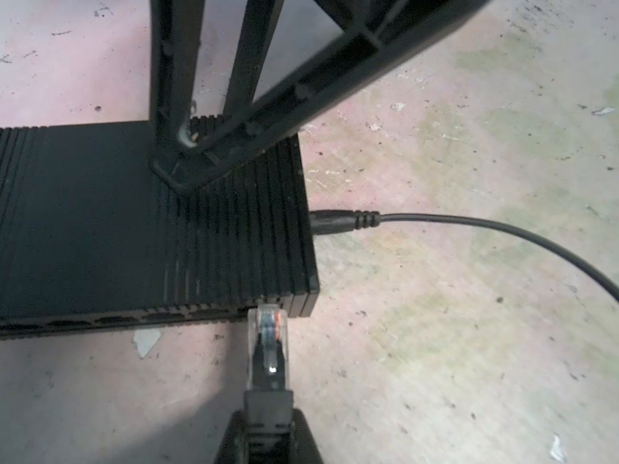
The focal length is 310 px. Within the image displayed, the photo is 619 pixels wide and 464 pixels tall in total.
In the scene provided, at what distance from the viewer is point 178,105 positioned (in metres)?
0.078

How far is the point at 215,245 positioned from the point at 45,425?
0.077 meters

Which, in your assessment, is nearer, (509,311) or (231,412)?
(231,412)

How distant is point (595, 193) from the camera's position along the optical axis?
0.154 metres

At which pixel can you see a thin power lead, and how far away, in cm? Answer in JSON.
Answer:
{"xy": [550, 245], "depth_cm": 14.0}

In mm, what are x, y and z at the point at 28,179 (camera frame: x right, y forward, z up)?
(-99, 97, 18)

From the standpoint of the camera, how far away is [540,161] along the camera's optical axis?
15.7cm

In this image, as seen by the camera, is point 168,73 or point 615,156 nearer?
point 168,73

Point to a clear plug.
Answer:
(267, 331)

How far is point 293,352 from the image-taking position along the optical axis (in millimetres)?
107

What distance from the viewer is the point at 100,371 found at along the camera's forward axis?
0.311 ft

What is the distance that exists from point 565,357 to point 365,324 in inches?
2.74

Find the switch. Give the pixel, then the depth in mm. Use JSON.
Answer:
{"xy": [82, 228], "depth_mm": 91}

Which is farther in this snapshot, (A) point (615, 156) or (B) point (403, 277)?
(A) point (615, 156)

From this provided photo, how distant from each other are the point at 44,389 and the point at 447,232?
15.7cm

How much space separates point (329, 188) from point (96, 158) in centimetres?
9.2

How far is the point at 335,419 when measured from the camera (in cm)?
10.1

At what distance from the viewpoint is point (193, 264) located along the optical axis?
0.294 feet

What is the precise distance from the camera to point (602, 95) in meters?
0.180

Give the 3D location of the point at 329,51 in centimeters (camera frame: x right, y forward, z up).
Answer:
(0.3, 6.2, 3.2)
